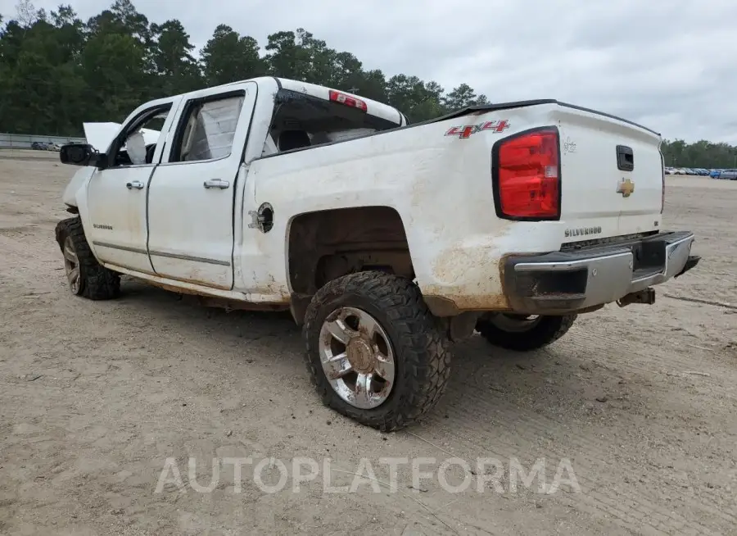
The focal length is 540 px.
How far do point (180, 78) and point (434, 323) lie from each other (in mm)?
82774

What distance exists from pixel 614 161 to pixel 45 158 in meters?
35.8

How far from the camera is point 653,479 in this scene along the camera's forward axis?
2.48 metres

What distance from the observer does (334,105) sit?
4.11 meters

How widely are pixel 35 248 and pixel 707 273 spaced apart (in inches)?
364

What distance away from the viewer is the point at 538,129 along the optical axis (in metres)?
2.35

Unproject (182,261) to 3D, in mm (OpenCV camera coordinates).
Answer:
(-1353, -51, 3930)

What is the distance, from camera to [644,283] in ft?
8.82

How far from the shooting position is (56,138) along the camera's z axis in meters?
60.7

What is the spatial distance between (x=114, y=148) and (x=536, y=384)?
13.3 feet

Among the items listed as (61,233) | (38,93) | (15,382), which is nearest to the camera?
(15,382)

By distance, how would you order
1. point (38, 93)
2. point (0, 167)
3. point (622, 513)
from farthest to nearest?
1. point (38, 93)
2. point (0, 167)
3. point (622, 513)

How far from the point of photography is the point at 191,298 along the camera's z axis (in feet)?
14.0

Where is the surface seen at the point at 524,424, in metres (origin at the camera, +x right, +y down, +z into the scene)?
(0.87, 0.87, 3.01)

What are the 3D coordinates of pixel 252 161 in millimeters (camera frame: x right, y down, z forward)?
(-745, -687, 3480)

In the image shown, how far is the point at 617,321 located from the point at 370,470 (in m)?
3.33

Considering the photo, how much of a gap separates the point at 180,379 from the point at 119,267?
1802mm

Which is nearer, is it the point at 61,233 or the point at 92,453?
the point at 92,453

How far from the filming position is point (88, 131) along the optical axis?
608 cm

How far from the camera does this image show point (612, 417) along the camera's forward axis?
3.10m

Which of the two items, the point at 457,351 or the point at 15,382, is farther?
the point at 457,351

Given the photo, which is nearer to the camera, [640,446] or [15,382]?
[640,446]

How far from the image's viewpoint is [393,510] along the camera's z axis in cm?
226
